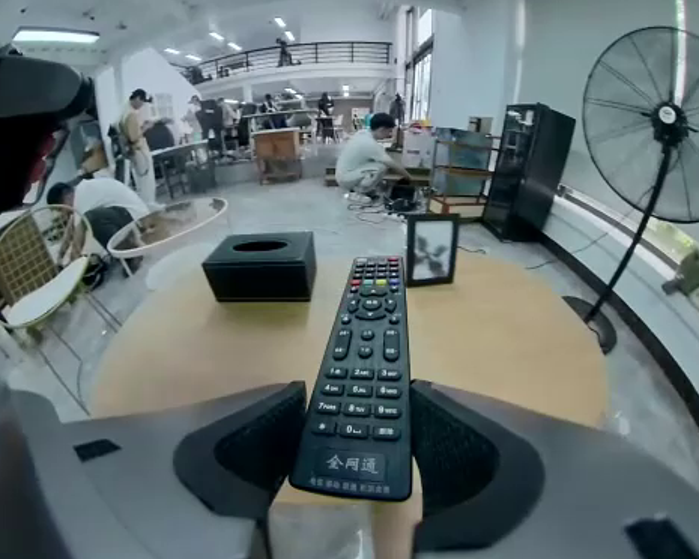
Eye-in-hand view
(1) I want to know how far the surface at (411,301) is from the camera. I need it in cm. Use a full sentence.
Solution: The camera is separated from the surface at (411,301) by 43.3 centimetres.
(2) Guess how far the surface at (495,182) is from the lens. I need it in cm. Use a full sentence.
Solution: Measured from the camera, the surface at (495,182) is 160.6 centimetres away.
(3) From the camera, how far is the surface at (552,184), in cm? Use a full sentence.
Solution: Relative to the camera, the surface at (552,184) sits at a depth of 129.2 centimetres.
(4) I'm checking: the surface at (484,328) further than 50 centimetres from the camera?
Solution: No
